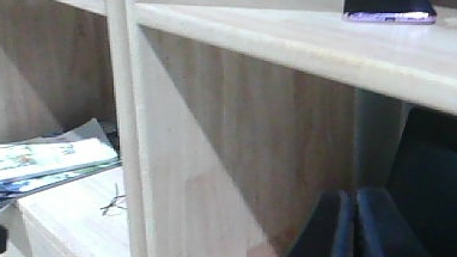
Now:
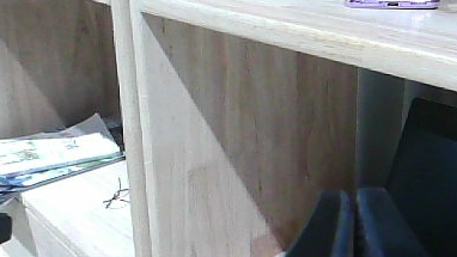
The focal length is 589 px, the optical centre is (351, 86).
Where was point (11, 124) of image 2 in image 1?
[8, 129]
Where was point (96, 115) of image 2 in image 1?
[93, 120]
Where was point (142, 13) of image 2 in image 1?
[139, 25]
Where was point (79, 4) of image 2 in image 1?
[76, 11]
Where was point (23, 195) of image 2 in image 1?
[20, 201]
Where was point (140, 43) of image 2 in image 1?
[137, 54]
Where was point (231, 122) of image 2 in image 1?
[228, 132]
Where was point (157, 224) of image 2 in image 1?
[153, 235]
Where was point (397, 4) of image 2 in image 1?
[395, 19]
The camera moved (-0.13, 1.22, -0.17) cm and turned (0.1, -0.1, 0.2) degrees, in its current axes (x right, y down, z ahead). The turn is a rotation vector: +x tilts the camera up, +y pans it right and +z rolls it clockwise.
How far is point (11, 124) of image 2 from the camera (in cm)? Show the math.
Match in image 1: (8, 129)
Lens distortion: small
Without the rotation = (8, 129) rotated by (-0.1, 0.1, -0.2) degrees = (9, 131)
Shift in y = 131 - 124 = 7 px, too small to triangulate
Estimated depth ≈ 101.9 cm
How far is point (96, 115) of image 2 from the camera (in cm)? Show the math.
Match in image 1: (93, 120)
Lens distortion: small
Without the rotation = (93, 120) rotated by (-0.1, 0.1, -0.2) degrees = (94, 122)
Shift in y = 122 - 115 = 7 px, too small to triangulate
Estimated depth ≈ 107.3 cm
